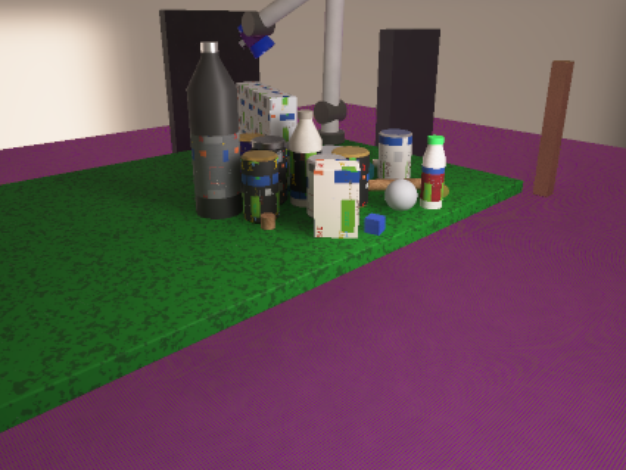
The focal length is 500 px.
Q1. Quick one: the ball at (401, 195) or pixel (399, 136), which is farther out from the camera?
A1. pixel (399, 136)

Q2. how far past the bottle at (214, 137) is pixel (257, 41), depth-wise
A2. Pixel (257, 41) is farther by 69.9 centimeters.

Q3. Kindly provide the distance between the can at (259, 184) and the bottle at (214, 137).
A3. About 11.4 centimeters apart.

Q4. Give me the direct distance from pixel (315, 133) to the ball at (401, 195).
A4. Looks like 19.9 centimeters.

